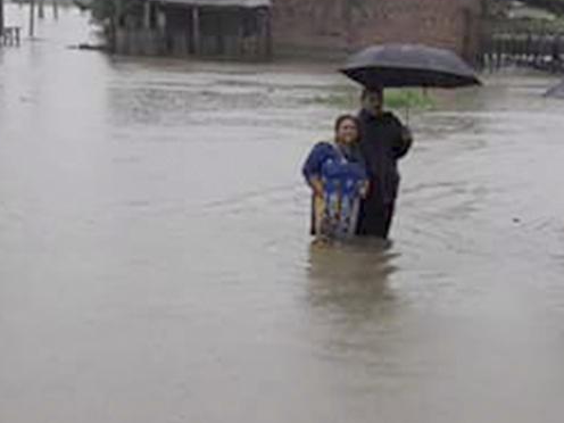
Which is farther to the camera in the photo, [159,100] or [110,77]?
[110,77]

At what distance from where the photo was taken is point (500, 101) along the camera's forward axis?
111 feet

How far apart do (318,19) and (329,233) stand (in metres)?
43.4

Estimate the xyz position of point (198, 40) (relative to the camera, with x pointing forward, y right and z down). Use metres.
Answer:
(51.62, -3.25, -6.73)

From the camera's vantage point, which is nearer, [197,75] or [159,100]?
[159,100]

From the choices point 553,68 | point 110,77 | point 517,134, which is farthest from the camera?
point 553,68

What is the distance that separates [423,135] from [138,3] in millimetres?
31149

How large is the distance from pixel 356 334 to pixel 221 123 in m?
15.8

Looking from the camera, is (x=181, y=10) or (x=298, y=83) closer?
(x=298, y=83)

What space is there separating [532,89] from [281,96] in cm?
1191

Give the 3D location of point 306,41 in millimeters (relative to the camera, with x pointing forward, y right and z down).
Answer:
(52935, 1014, -6925)

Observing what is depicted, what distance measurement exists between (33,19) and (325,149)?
6430 centimetres

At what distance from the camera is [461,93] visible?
36113 millimetres

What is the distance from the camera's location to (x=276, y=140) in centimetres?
2070

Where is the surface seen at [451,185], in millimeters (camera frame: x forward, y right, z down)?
(16045, 2123, -323)

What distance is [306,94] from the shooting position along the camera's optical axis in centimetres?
3212

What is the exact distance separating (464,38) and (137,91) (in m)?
23.9

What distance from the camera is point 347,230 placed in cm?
1047

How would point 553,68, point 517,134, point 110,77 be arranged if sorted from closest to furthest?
point 517,134 < point 110,77 < point 553,68

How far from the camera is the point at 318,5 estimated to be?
5300cm

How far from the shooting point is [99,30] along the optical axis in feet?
231

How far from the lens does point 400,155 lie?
1019cm

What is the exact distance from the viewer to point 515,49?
5280 centimetres
